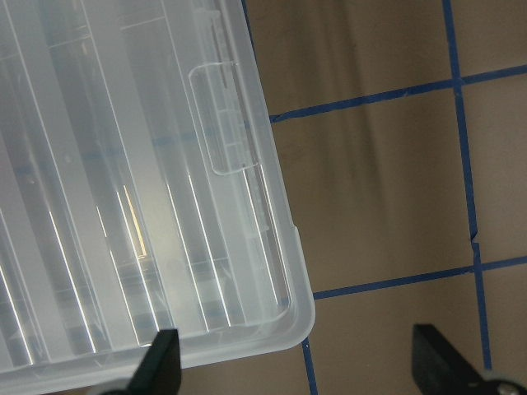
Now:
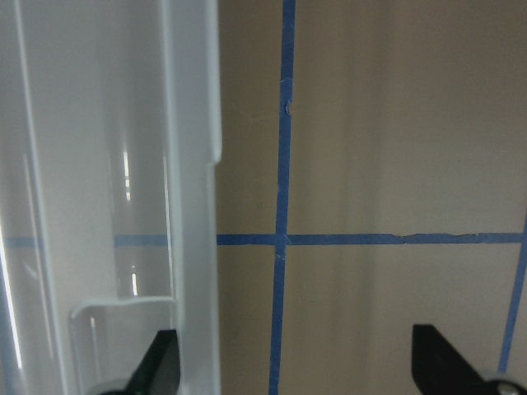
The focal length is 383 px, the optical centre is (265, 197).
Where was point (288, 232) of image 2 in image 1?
[461, 76]
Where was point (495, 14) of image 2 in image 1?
out of view
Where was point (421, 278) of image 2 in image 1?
out of view
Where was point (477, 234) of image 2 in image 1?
out of view
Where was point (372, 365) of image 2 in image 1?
out of view
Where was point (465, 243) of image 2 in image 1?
out of view
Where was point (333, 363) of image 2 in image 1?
[514, 176]
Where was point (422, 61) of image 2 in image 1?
out of view
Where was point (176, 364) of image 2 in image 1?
on the gripper
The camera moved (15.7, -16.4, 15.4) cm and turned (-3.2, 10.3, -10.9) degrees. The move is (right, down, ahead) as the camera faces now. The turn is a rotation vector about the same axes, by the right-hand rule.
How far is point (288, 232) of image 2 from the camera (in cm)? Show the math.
Match in image 1: (461, 76)
Lens distortion: small
Without the rotation = (461, 76) rotated by (3.2, -10.3, 10.9) degrees = (403, 93)
Parallax in y = 93 − 232 = -139 px
Pixels from centre = 93 − 197 = -104 px
Depth = (focal length × move down − pixels from centre × move ahead) / parallax = (383 × (-16.4) − (-104) × 15.4) / (-139) = (-6281.2 − (-1601.6)) / (-139) = -4679.6 / (-139) = 33.7 cm
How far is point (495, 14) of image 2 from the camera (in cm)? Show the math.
Match in image 1: out of view, so can't triangulate
Depth ≈ 31.2 cm
